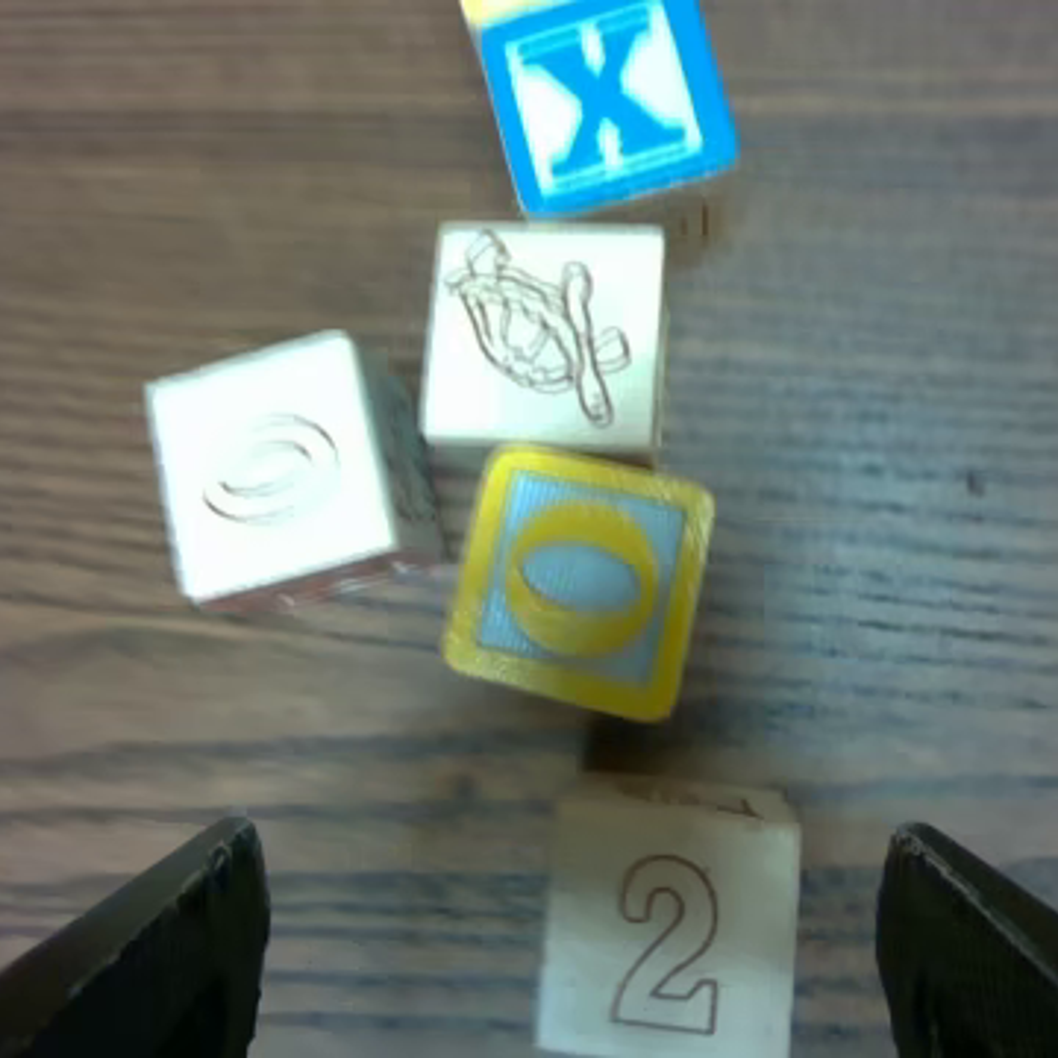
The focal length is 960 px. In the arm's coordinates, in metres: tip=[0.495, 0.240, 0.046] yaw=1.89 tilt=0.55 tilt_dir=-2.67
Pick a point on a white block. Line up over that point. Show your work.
White block: pixel (671, 941)
Where the gripper would land: (583, 830)
Gap right in the image ≈ 0.010 m
Gap up in the image ≈ -0.013 m
Image right, in the arm's axes = (cos(yaw), sin(yaw)) = (cos(1.89), sin(1.89)) = (-0.314, 0.949)
Image up, in the arm's axes = (-sin(yaw), cos(yaw)) = (-0.949, -0.314)
Move = gap right × image right + gap up × image up = 0.010 × (-0.314, 0.949) + (-0.013) × (-0.949, -0.314) = (0.009, 0.014) m
Target = tip + move = (0.495, 0.240) + (0.009, 0.014) = (0.504, 0.254) m
Distance to move = √(0.009² + 0.014²) = 0.017 m
Lined up to begin with (within 0.02 m)? 0.017 < 0.02, so yes
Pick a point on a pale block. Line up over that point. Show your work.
Pale block: pixel (548, 336)
Where the gripper would land: (583, 830)
Gap right in the image ≈ -0.005 m
Gap up in the image ≈ 0.063 m
Image right, in the arm's axes = (cos(yaw), sin(yaw)) = (cos(1.89), sin(1.89)) = (-0.314, 0.949)
Image up, in the arm's axes = (-sin(yaw), cos(yaw)) = (-0.949, -0.314)
Move = gap right × image right + gap up × image up = -0.005 × (-0.314, 0.949) + 0.063 × (-0.949, -0.314) = (-0.058, -0.025) m
Target = tip + move = (0.495, 0.240) + (-0.058, -0.025) = (0.437, 0.215) m
Distance to move = √((-0.058)² + (-0.025)²) = 0.063 m
Lined up to begin with (within 0.02 m)? 0.063 ≥ 0.02, so no
